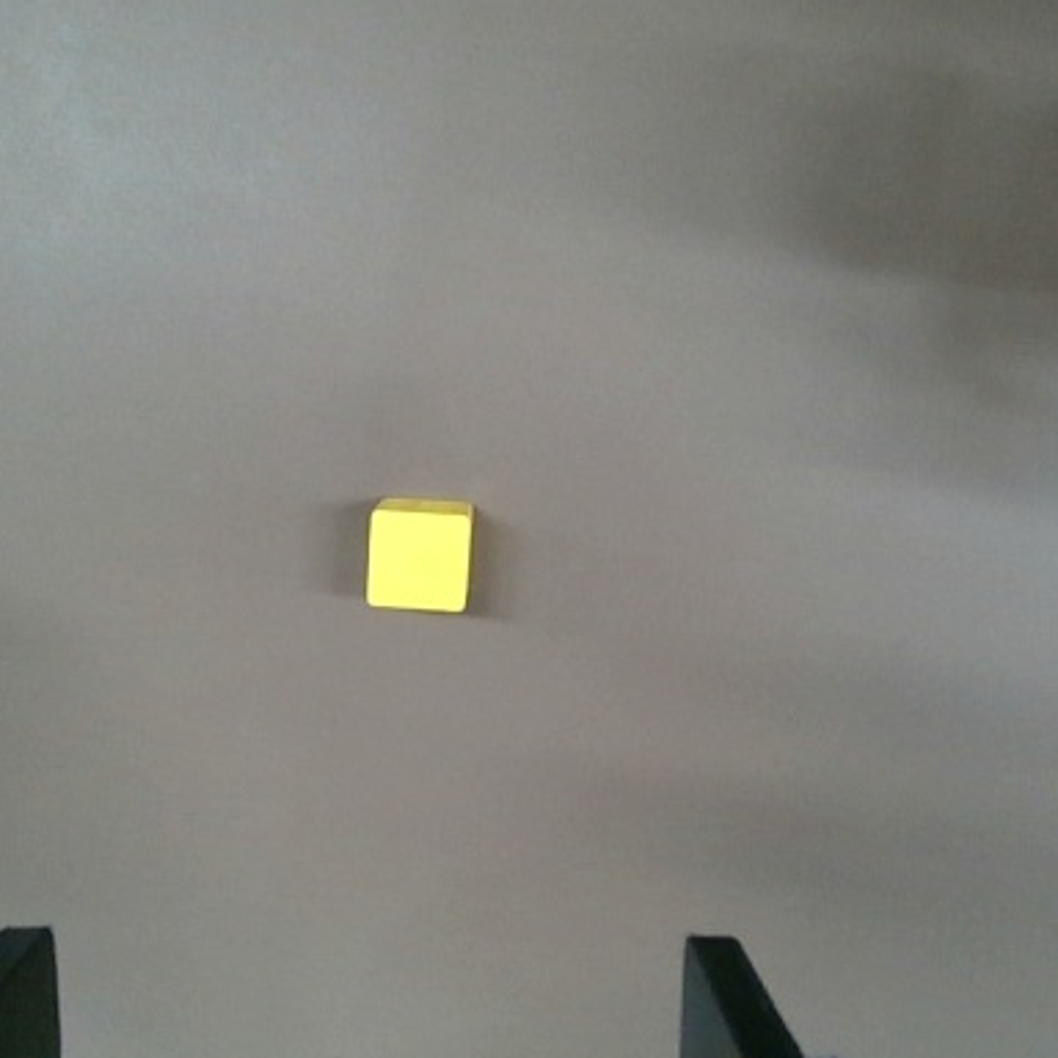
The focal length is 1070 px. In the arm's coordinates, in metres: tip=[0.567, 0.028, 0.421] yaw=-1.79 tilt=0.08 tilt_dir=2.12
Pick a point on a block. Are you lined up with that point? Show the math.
Block: at (417, 555)
Spot straight below the gripper: (466, 564)
Gap right in the image ≈ -0.023 m
Gap up in the image ≈ 0.004 m
Image right, in the arm's axes = (cos(yaw), sin(yaw)) = (cos(-1.79), sin(-1.79)) = (-0.217, -0.976)
Image up, in the arm's axes = (-sin(yaw), cos(yaw)) = (0.976, -0.217)
Move = gap right × image right + gap up × image up = -0.023 × (-0.217, -0.976) + 0.004 × (0.976, -0.217) = (0.009, 0.022) m
Target = tip + move = (0.567, 0.028) + (0.009, 0.022) = (0.576, 0.050) m
Distance to move = √(0.009² + 0.022²) = 0.024 m
Lined up (within 0.02 m)? 0.024 ≥ 0.02, so no
